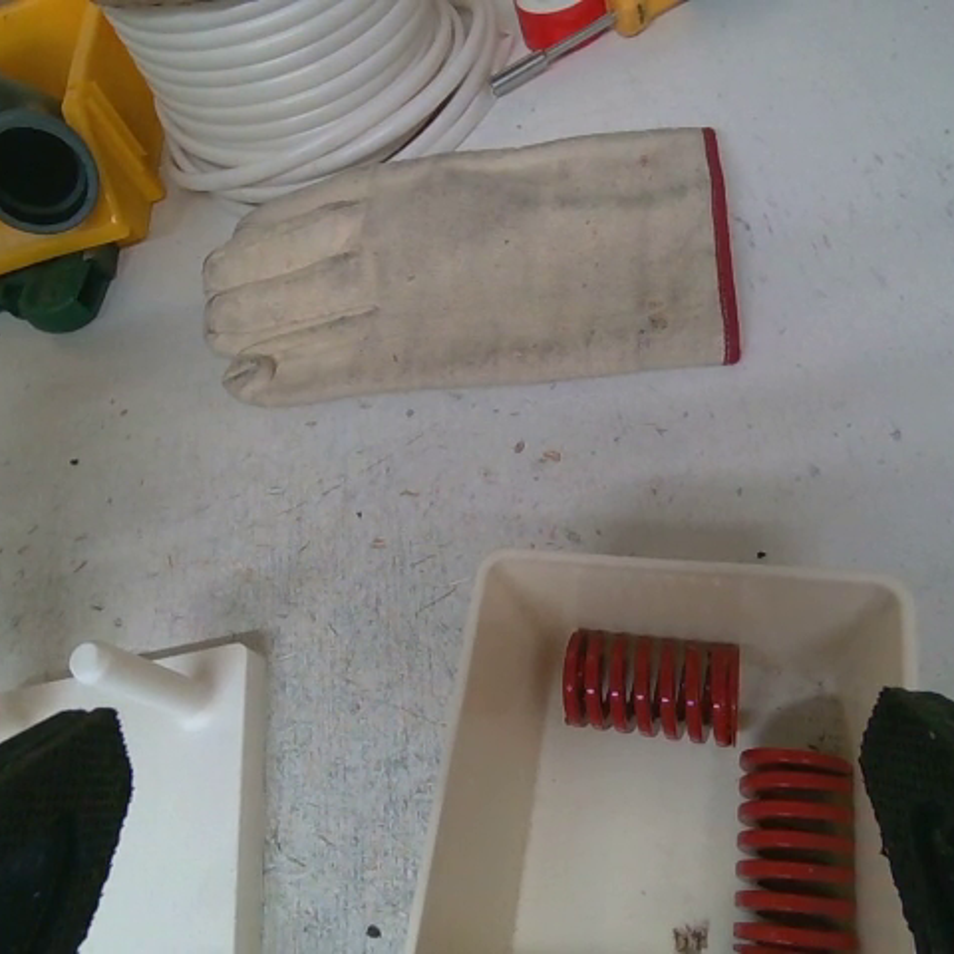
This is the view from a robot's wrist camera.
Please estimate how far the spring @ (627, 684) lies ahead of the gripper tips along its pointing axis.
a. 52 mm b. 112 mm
b.
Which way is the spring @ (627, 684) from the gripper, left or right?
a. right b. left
a.
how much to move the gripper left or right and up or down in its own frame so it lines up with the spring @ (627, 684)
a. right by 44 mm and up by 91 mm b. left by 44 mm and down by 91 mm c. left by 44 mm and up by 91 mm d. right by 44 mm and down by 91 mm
d.
